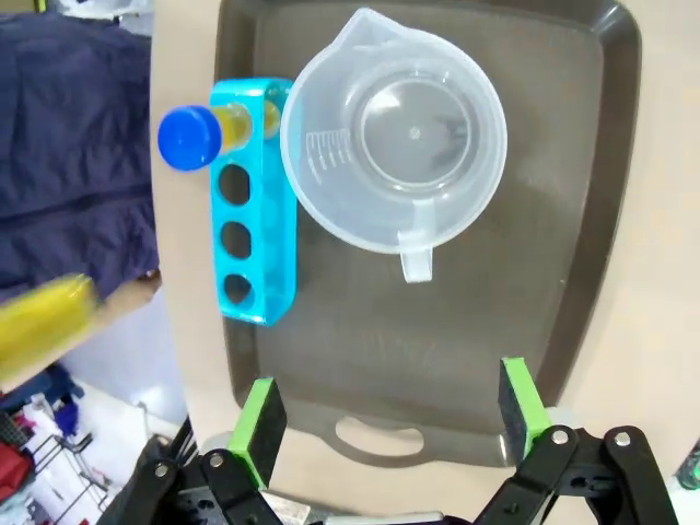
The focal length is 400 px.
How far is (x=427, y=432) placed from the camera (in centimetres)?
34.8

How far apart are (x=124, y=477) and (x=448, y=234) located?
345.6 centimetres

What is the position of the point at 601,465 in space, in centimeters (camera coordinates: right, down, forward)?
(6.3, 5.0, 7.8)

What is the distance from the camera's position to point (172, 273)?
0.361 m

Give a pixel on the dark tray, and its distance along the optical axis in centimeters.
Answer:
(581, 220), 24.8 centimeters

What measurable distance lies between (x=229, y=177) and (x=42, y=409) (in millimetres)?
2923

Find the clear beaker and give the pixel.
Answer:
(394, 131)

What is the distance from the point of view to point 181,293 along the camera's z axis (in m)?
0.367

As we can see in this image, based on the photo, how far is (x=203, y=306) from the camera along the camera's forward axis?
365mm

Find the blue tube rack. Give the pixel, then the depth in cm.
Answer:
[254, 208], 24.6 cm

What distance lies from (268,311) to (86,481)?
3985 millimetres

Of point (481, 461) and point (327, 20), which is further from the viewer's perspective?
point (481, 461)

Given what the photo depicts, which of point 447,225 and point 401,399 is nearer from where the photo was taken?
point 447,225

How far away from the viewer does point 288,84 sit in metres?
0.245

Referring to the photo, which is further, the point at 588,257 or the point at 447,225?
the point at 588,257

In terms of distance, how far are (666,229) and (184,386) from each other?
0.504 m

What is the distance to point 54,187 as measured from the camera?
30.5cm

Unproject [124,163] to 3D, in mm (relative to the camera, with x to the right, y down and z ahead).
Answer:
(-251, -116, 376)

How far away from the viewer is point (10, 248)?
0.270 m

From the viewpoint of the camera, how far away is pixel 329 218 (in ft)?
0.583
